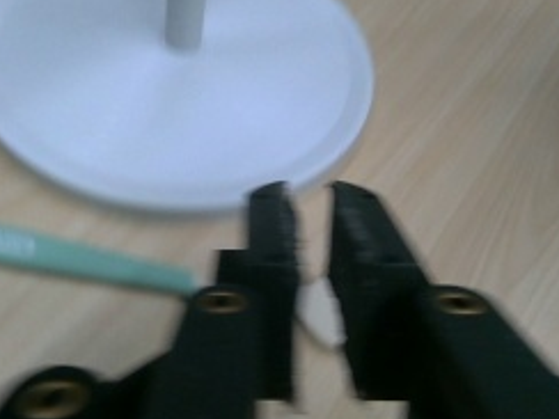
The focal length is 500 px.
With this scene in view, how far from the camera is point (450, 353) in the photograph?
0.063 metres

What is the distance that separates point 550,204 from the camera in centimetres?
26.4

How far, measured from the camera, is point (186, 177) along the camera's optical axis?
0.712ft

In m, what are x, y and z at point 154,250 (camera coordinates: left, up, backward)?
(0.052, -0.017, -0.207)

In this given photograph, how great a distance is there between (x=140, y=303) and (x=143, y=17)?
0.529ft

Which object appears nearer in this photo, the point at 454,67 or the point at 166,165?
the point at 166,165

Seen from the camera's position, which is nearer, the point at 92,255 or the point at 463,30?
the point at 92,255

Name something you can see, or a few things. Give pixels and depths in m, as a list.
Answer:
- green brush (56, 253): 0.191 m

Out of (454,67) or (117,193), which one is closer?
(117,193)

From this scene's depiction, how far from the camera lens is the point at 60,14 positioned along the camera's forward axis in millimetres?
256

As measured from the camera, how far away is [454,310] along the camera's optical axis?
2.81 inches

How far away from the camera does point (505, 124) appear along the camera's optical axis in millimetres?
291

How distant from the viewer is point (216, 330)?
0.218 feet

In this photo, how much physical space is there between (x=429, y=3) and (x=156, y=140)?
0.230 meters

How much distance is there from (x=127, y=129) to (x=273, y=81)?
0.081 m

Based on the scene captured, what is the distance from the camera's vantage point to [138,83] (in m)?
0.241

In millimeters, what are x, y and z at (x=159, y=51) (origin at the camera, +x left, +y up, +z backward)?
(63, 83, -255)

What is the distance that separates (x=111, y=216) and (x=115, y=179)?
1.6cm
